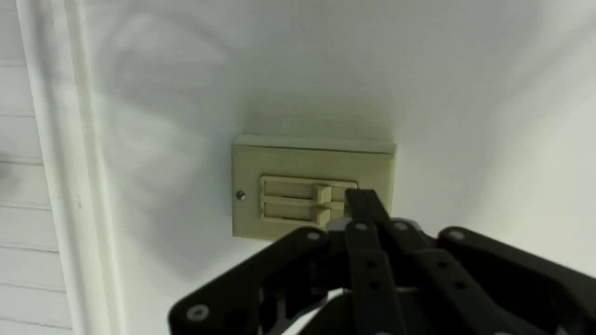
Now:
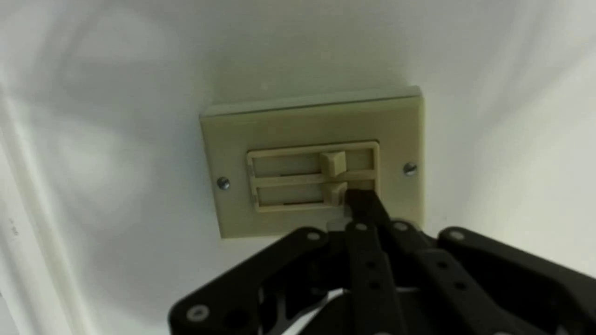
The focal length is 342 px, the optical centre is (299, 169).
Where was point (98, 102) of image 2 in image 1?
[158, 118]
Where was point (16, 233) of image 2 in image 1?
[79, 207]
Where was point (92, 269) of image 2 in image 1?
[129, 244]
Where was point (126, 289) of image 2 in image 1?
[152, 264]
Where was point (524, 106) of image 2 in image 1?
[482, 170]
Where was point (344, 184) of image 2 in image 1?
[328, 210]
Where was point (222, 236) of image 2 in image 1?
[234, 235]
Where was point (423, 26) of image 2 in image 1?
[409, 99]
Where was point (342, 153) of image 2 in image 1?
[329, 188]
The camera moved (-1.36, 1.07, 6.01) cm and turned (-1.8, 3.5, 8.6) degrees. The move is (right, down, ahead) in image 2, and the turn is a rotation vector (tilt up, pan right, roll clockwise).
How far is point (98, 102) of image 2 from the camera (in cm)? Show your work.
In image 1: (158, 118)
Lens distortion: small
With the camera's turn undone = (158, 118) rotated by (1.8, -3.5, -8.6) degrees = (125, 129)
Disparity in x = 125 − 98 = 27 px
Pixels from centre = 125 − 299 = -174 px
Depth = (focal length × move right − pixels from centre × move ahead) / disparity = (342 × (-1.36) − (-174) × 6.01) / 27 = (-465.12 − (-1045.74)) / 27 = 580.62 / 27 = 21.5 cm
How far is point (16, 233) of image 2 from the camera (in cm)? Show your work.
In image 1: (79, 207)
Lens distortion: small
With the camera's turn undone = (79, 207) rotated by (1.8, -3.5, -8.6) degrees = (57, 233)
Disparity in x = 57 − 16 = 41 px
Pixels from centre = 57 − 299 = -242 px
Depth = (focal length × move right − pixels from centre × move ahead) / disparity = (342 × (-1.36) − (-242) × 6.01) / 41 = (-465.12 − (-1454.42)) / 41 = 989.3 / 41 = 24.1 cm
